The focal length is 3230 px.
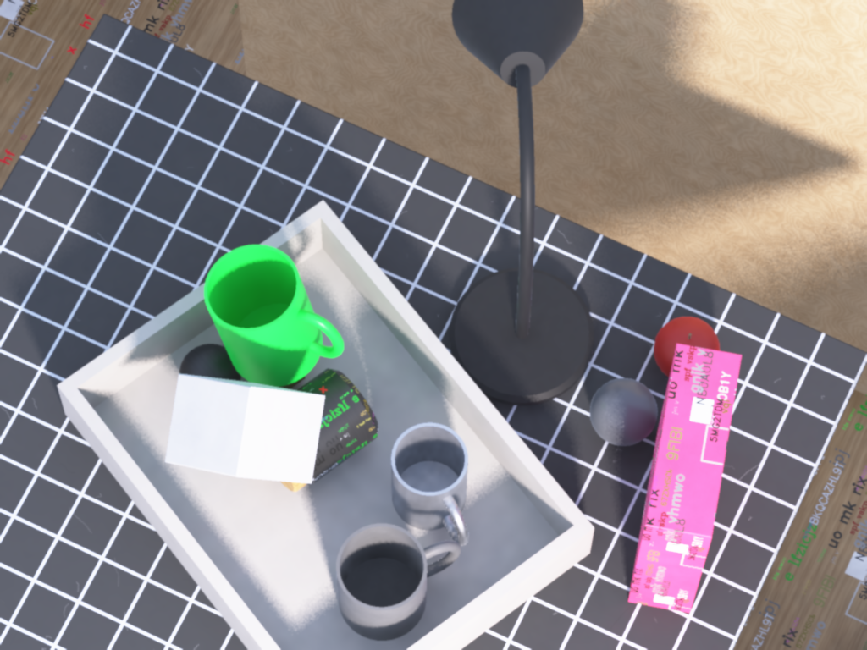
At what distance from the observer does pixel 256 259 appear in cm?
288.4

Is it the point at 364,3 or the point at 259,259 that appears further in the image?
the point at 364,3

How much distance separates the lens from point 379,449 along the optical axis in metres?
2.965

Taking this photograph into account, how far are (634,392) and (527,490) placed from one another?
132 mm

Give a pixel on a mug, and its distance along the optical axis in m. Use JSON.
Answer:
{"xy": [386, 579], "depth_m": 2.916}

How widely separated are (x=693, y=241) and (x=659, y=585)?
0.852 meters

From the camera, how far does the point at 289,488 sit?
115.21 inches

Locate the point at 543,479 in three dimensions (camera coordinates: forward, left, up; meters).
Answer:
(2.880, -0.098, -0.138)

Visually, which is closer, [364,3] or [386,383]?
[386,383]

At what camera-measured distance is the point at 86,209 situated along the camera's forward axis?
3.055m

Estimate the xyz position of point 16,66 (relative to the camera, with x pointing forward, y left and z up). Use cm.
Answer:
(394.4, 50.9, 31.6)

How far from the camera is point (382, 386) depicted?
2.988 meters

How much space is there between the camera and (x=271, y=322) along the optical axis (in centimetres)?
282.8

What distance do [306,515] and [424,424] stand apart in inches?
6.10

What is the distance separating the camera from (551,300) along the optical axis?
300.5 cm

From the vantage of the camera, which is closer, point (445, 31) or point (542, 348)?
point (542, 348)

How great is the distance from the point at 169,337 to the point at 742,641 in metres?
0.999

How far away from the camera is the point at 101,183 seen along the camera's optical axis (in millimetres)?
3065
